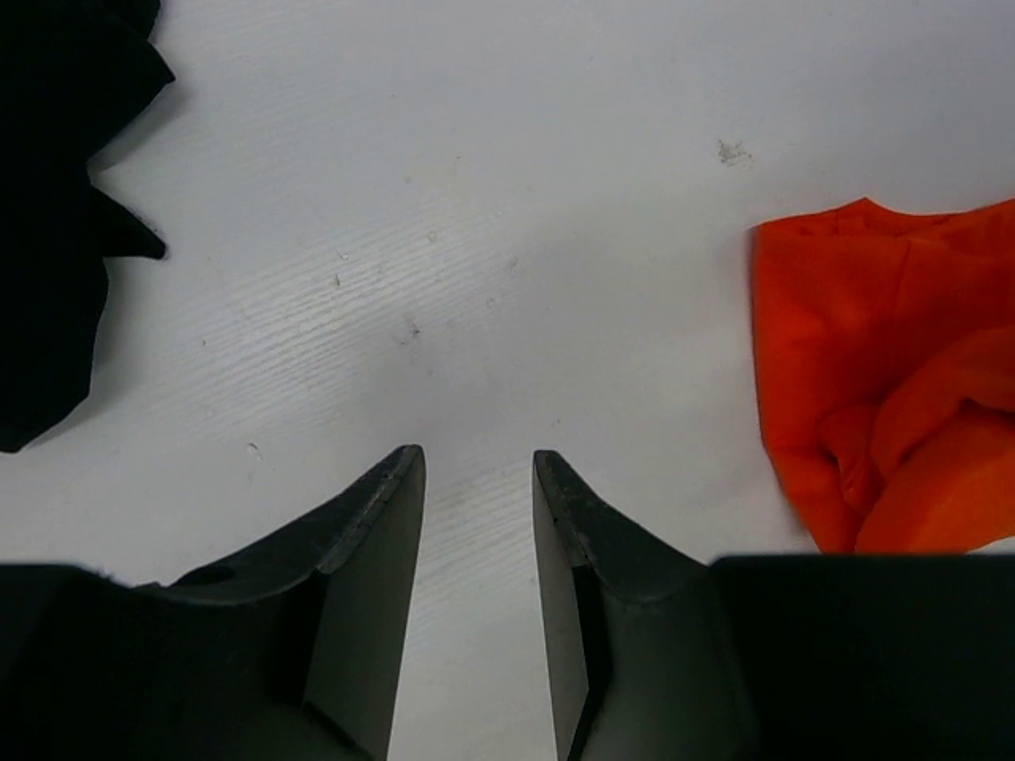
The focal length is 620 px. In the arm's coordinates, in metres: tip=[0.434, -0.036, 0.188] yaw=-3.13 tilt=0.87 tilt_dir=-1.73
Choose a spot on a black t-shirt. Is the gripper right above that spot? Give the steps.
Black t-shirt: pixel (48, 240)
Spot straight below the gripper: (425, 415)
Gap right in the image ~ -0.149 m
Gap up in the image ~ 0.073 m
Image right, in the arm's axes = (cos(yaw), sin(yaw)) = (cos(-3.13), sin(-3.13)) = (-1.000, -0.012)
Image up, in the arm's axes = (-sin(yaw), cos(yaw)) = (0.012, -1.000)
Move = gap right * image right + gap up * image up = -0.149 * (-1.000, -0.012) + 0.073 * (0.012, -1.000) = (0.150, -0.071) m
Goal = tip + move = (0.434, -0.036) + (0.150, -0.071) = (0.584, -0.107) m
Length of the move = sqrt(0.150**2 + (-0.071)**2) = 0.166 m
Lined up (within 0.02 m)? 0.166 >= 0.02, so no
